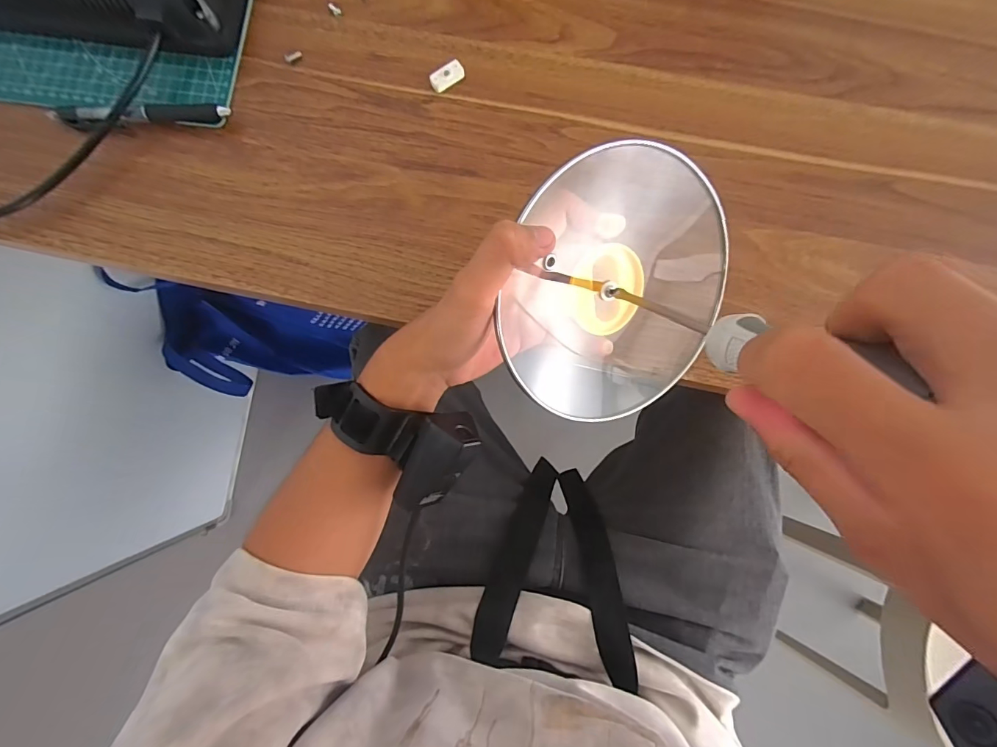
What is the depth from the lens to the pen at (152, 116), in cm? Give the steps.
Edge pixels: (53, 118), (232, 113)
Physical span across the view ≈ 13.4 cm
Apparent span = √((232 − 53)² + (118 − 113)²) = 179 px
Focal length ≈ 430 px
Depth = focal length × physical span ÷ apparent span = 430 × 13.4 ÷ 179 = 32.2 cm
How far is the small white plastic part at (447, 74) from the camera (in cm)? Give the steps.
Edge pixels: (431, 86), (463, 66)
Physical span across the view ≈ 2.8 cm
Apparent span = √((463 − 431)² + (86 − 66)²) = 38 px
Depth = focal length × physical span ÷ apparent span = 430 × 2.8 ÷ 38 = 31.7 cm
